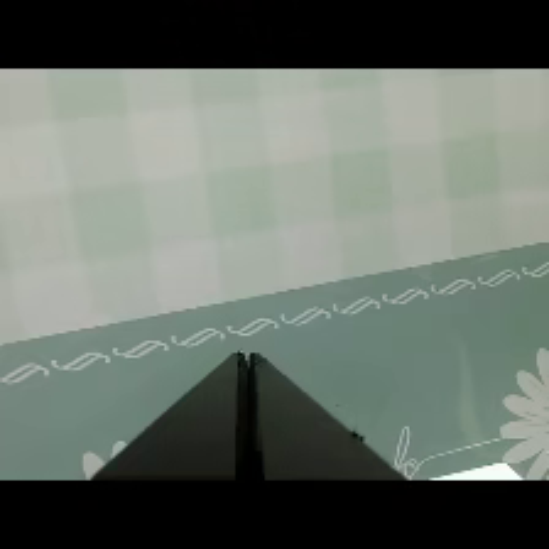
the surface at x=310, y=145–the surface at x=256, y=273 distance: 8.5 cm
line length the surface at x=493, y=153 to the surface at x=432, y=148: 4.5 cm
the surface at x=432, y=148 camera depth: 37.7 cm
